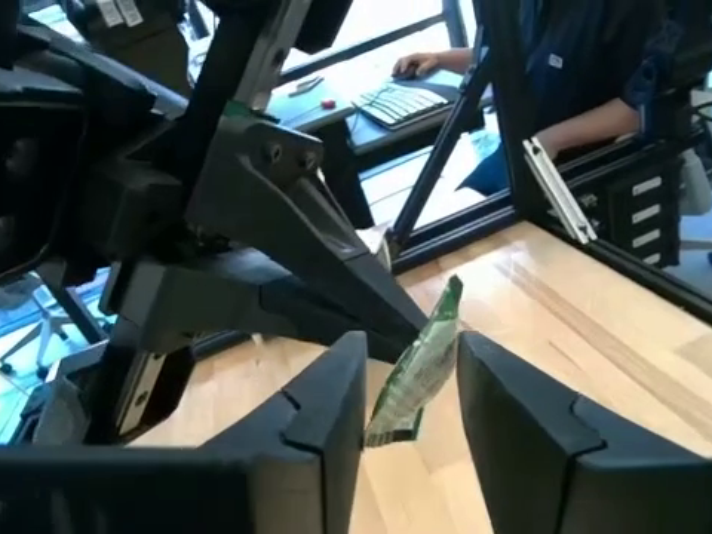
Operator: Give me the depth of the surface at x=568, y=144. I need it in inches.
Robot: 47.0 inches.
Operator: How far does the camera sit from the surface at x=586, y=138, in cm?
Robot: 116.9 centimeters.
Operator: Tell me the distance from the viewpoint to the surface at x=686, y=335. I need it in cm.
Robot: 42.4 centimeters.
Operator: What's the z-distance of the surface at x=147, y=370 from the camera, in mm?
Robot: 161 millimeters.
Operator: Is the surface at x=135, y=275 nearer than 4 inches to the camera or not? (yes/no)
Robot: No.
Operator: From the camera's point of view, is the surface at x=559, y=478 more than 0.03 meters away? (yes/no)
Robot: Yes.
